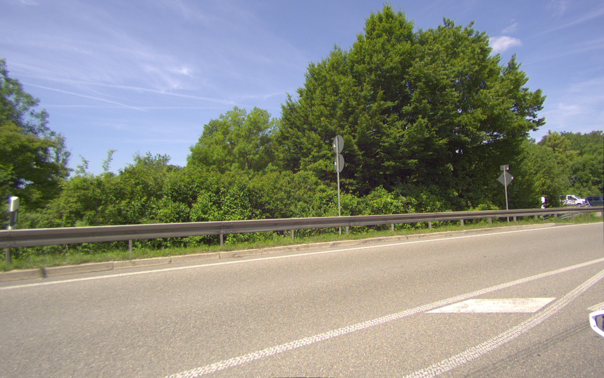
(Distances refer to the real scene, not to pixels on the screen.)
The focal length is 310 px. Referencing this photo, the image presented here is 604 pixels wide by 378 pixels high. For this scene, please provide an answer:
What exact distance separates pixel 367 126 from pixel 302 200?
430 cm

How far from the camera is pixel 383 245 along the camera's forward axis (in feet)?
28.2

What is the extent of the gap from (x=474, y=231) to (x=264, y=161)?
1907 centimetres

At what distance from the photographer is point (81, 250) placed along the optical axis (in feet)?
27.0

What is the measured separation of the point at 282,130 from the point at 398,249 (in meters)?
10.3

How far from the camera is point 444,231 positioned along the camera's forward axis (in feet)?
36.1

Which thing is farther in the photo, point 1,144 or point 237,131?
point 237,131

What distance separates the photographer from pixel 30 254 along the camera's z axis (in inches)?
289

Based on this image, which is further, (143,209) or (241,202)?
(241,202)

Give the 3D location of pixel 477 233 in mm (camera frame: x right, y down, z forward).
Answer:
(6140, 1452, 10976)

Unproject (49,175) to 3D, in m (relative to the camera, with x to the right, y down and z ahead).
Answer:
(-7.47, -0.45, 9.09)

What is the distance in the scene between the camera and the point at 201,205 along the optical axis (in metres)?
9.85

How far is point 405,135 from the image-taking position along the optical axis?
15.4m

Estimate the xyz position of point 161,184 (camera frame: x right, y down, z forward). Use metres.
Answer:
(-4.48, -0.22, 9.74)

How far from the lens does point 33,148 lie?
8267 mm

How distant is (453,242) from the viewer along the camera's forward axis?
9095mm

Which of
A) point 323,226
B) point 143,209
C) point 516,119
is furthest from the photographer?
point 516,119

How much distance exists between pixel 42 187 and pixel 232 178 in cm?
536

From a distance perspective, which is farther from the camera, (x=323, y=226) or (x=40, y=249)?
(x=323, y=226)

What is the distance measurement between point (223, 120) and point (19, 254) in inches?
839

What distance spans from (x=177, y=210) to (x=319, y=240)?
4536 mm

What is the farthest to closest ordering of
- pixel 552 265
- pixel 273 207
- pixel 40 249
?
pixel 273 207 > pixel 40 249 > pixel 552 265

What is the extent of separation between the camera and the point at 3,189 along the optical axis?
26.8ft
